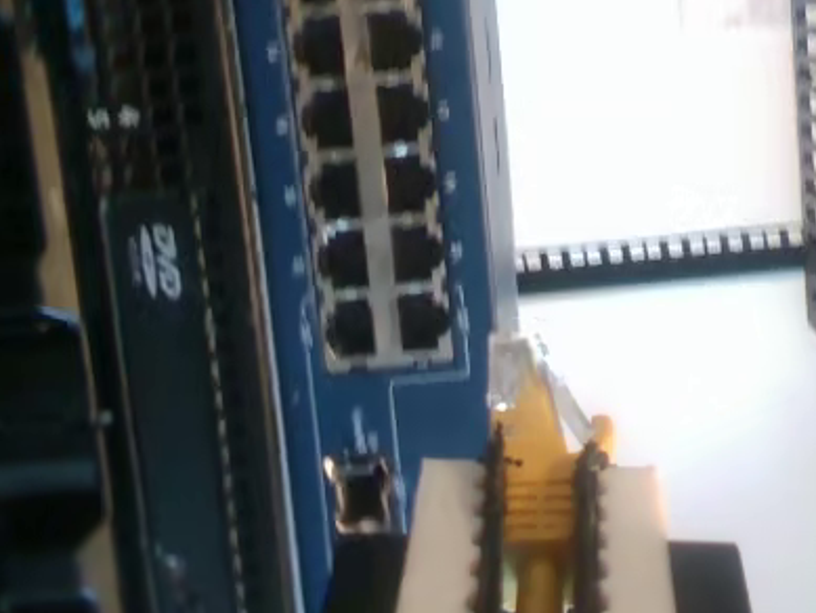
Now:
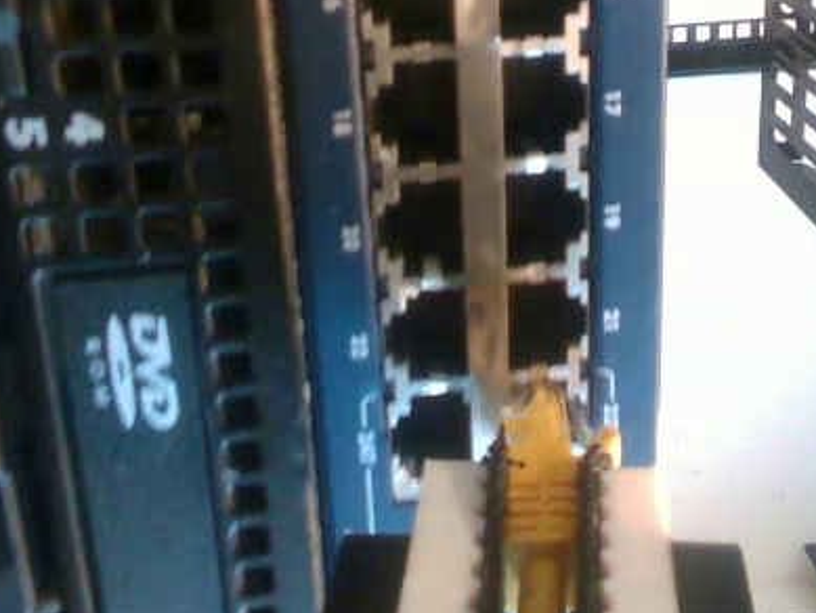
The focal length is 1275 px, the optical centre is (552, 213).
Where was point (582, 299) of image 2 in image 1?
[434, 237]
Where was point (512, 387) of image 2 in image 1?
[395, 297]
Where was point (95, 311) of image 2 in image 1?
[133, 222]
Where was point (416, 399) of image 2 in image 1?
[338, 304]
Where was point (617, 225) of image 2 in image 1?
[452, 188]
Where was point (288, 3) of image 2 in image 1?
[246, 52]
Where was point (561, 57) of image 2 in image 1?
[408, 82]
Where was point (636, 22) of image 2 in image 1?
[451, 60]
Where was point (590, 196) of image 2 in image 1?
[433, 169]
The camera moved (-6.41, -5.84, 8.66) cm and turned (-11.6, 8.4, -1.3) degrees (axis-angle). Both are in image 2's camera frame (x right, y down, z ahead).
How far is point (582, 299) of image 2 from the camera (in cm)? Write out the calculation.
In image 1: (434, 237)
Lens distortion: small
With the camera's turn undone = (434, 237) rotated by (11.6, -8.4, 1.3) degrees = (240, -32)
Shift in x = 240 - 582 = -342 px
Pixels from centre = 240 - 552 = -312 px
Depth = (focal length · move right - pixels from centre · move ahead) / shift = (1275 · (-6.41) - (-312) · 8.66) / (-342) = (-8172.75 - (-2701.92)) / (-342) = -5470.83 / (-342) = 16.0 cm
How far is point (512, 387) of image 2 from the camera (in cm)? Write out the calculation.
In image 1: (395, 297)
Lens distortion: small
With the camera's turn undone = (395, 297) rotated by (11.6, -8.4, 1.3) degrees = (199, 30)
Shift in y = 30 - 387 = -357 px
Pixels from centre = 30 - 213 = -183 px
Depth = (focal length · move down - pixels from centre · move ahead) / shift = (1275 · (-5.84) - (-183) · 8.66) / (-357) = (-7446 - (-1584.78)) / (-357) = -5861.22 / (-357) = 16.4 cm
